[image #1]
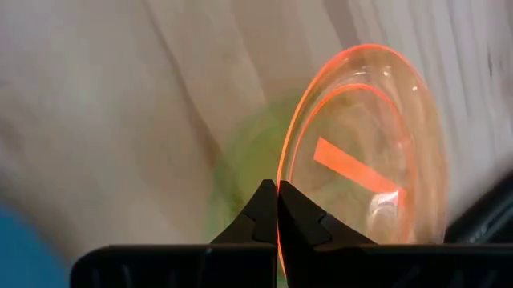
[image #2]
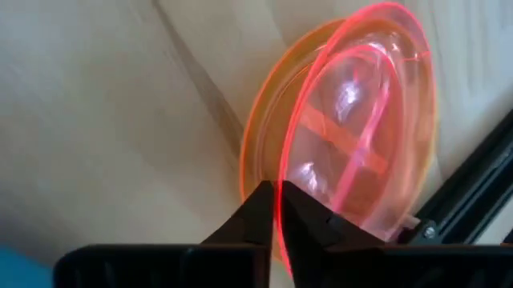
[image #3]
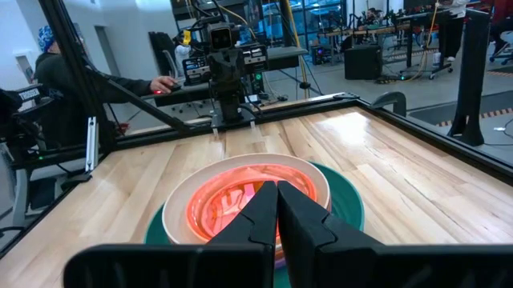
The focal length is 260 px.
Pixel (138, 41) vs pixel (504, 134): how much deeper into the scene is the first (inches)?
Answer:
About 100.8 in
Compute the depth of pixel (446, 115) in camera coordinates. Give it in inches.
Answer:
About 104.8 in
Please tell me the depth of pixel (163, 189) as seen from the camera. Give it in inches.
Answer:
About 19.5 in
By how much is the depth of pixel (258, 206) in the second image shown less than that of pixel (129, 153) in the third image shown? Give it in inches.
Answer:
25.0 in
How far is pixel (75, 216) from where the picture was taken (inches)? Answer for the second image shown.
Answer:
About 4.4 in
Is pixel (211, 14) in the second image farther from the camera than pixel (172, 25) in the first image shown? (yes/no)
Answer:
No
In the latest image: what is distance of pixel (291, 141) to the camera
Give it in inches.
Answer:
About 24.1 in
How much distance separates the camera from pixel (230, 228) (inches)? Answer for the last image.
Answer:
About 2.6 in
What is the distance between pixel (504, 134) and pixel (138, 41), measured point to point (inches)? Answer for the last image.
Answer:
About 205.8 in
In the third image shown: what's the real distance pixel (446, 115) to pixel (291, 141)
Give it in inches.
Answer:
About 110.3 in
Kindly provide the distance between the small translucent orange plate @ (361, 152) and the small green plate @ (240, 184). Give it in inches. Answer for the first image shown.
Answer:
About 4.3 in
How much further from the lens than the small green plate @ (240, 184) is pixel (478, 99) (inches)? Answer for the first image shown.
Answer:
About 4.6 in
